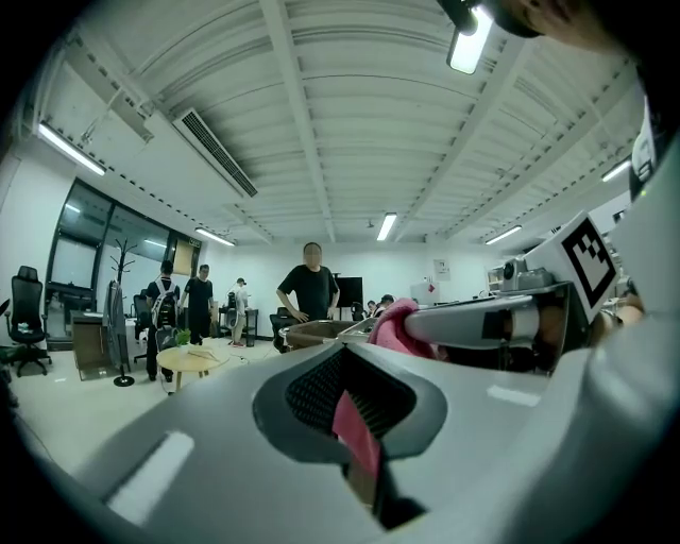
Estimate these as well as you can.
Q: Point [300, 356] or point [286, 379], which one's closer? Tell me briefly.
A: Point [286, 379] is closer to the camera.
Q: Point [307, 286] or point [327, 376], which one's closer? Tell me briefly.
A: Point [327, 376] is closer to the camera.
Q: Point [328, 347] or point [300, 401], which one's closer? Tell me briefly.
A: Point [300, 401] is closer to the camera.
